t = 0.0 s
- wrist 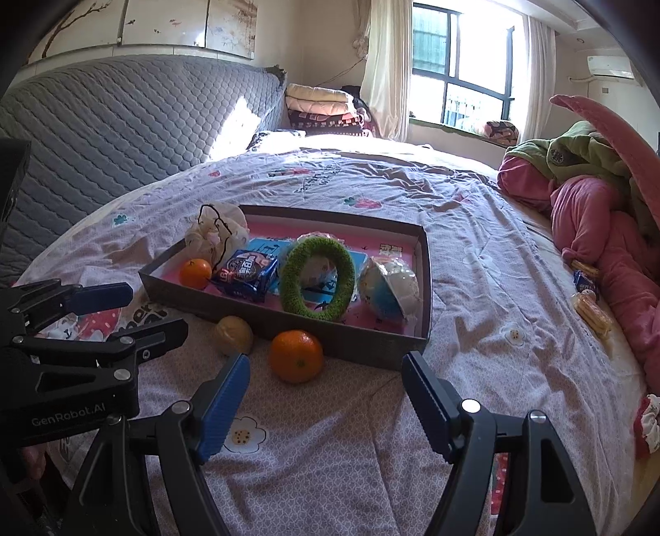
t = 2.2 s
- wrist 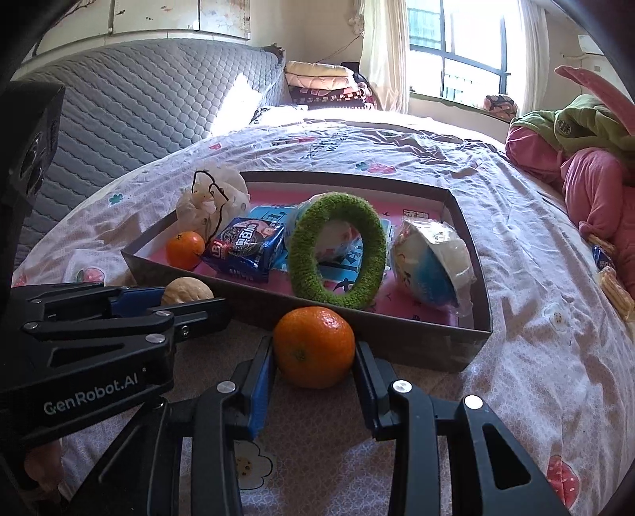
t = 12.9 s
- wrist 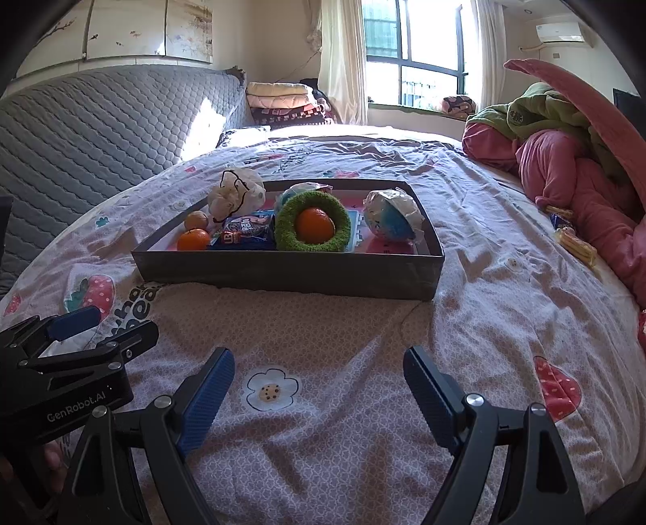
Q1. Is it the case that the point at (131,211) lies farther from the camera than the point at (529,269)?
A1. Yes.

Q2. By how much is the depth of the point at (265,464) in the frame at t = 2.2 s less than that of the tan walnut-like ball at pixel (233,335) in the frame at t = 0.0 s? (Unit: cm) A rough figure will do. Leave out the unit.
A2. 9

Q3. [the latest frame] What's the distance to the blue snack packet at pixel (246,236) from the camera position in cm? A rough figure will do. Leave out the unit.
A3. 22

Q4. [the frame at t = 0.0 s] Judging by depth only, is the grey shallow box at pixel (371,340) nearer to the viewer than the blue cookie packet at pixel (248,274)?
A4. Yes.

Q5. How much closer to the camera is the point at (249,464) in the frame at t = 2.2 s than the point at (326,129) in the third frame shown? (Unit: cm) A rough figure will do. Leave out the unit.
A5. 106

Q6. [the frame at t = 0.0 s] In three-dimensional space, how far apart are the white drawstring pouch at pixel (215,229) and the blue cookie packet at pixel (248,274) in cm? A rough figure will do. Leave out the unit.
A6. 11

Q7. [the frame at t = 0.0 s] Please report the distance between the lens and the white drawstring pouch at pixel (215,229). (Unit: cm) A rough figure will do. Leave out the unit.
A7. 30

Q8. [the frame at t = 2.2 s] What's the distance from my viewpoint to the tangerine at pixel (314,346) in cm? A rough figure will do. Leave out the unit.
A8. 10

